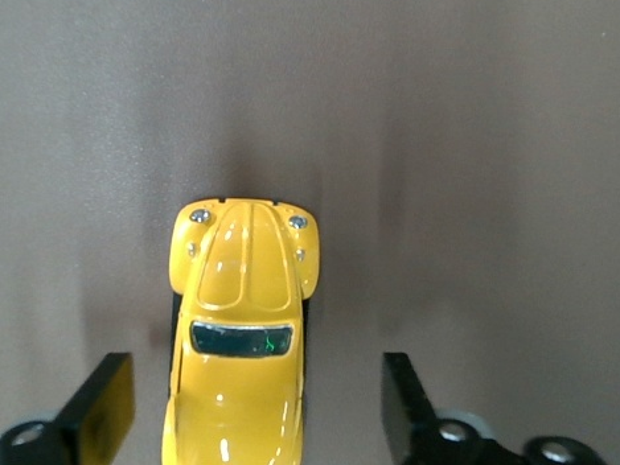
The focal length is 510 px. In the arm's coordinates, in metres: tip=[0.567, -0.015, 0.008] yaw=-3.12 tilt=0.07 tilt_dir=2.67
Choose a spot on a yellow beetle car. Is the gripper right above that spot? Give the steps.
Yellow beetle car: pixel (246, 255)
Where the gripper would land: (257, 369)
Gap right in the image ≈ -0.002 m
Gap up in the image ≈ 0.040 m
Image right, in the arm's axes = (cos(yaw), sin(yaw)) = (cos(-3.12), sin(-3.12)) = (-1.000, -0.022)
Image up, in the arm's axes = (-sin(yaw), cos(yaw)) = (0.022, -1.000)
Move = gap right × image right + gap up × image up = -0.002 × (-1.000, -0.022) + 0.040 × (0.022, -1.000) = (0.003, -0.040) m
Target = tip + move = (0.567, -0.015) + (0.003, -0.040) = (0.570, -0.055) m
Length of the move = √(0.003² + (-0.040)²) = 0.040 m
Lined up (within 0.02 m)? 0.040 ≥ 0.02, so no
